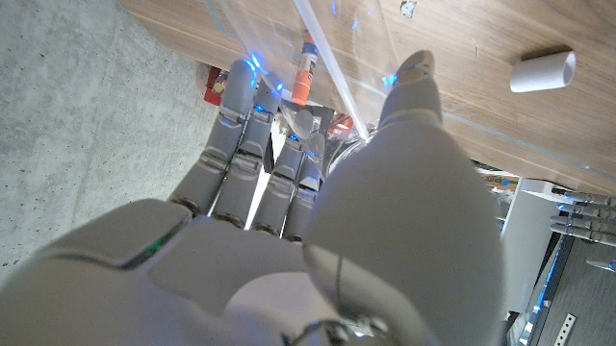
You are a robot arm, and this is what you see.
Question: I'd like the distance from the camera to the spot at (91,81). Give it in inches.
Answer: 16.9in

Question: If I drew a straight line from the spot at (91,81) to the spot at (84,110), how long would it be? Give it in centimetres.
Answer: 5.6cm

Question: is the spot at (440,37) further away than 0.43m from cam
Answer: No

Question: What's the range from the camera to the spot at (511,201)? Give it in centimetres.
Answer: 172.8cm

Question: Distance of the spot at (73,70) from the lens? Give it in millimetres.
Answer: 390mm

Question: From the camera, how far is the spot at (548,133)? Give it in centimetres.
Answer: 41.6cm

